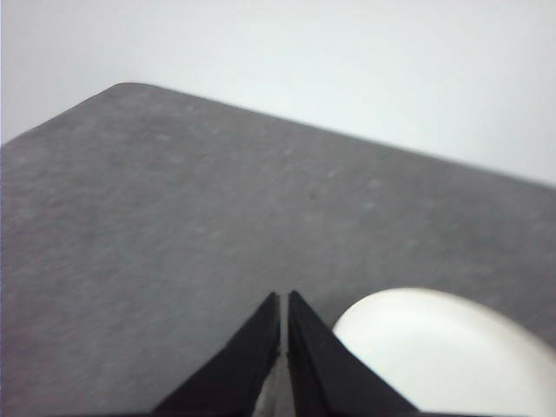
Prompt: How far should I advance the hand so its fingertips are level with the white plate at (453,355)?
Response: ~6.1 inches.

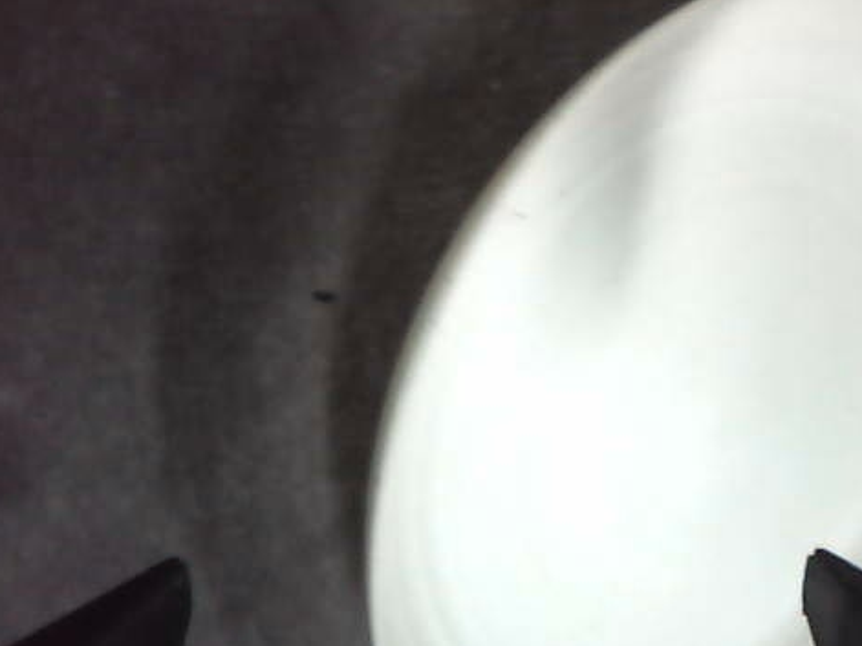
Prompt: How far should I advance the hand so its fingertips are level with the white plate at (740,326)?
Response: ~3.2 inches.

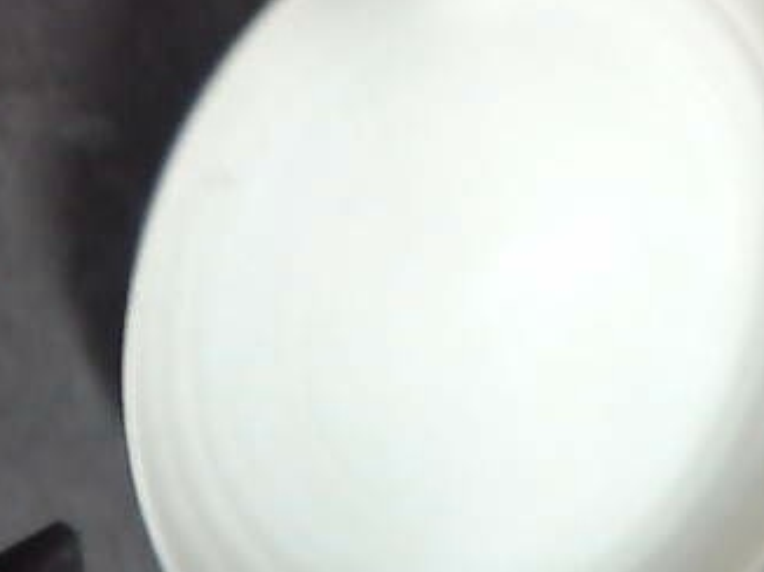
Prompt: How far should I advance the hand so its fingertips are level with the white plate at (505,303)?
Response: ~5.3 inches.

